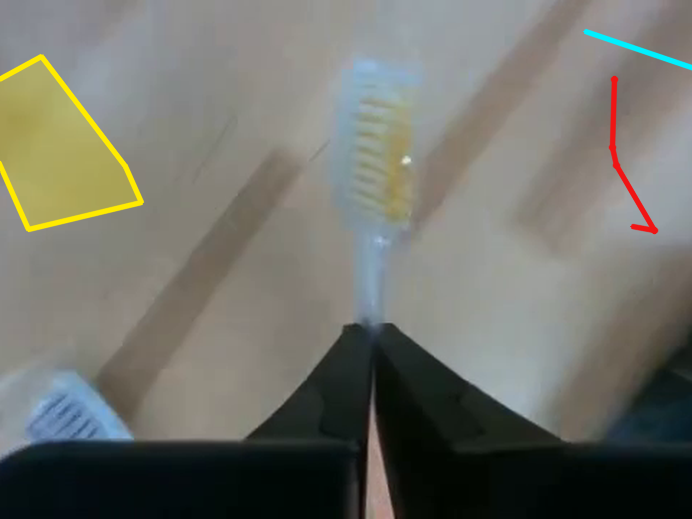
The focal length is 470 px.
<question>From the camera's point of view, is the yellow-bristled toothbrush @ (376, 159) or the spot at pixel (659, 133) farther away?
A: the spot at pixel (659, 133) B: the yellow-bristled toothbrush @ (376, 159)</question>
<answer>A</answer>
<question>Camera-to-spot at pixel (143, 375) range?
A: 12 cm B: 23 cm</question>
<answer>A</answer>
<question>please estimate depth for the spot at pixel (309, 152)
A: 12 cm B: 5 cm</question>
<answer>A</answer>
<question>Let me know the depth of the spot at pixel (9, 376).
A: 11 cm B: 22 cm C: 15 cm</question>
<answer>A</answer>
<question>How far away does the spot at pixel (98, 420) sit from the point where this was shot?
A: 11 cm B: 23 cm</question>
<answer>A</answer>
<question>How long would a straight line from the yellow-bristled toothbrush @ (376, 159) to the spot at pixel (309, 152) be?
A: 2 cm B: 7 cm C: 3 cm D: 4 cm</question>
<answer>A</answer>
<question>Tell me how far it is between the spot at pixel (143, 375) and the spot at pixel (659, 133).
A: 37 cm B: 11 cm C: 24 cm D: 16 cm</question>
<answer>D</answer>
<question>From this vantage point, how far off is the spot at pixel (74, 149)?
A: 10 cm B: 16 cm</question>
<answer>A</answer>
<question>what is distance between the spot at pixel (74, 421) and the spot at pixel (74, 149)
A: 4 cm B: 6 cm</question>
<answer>B</answer>
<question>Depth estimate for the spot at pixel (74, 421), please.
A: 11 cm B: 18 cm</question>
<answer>A</answer>
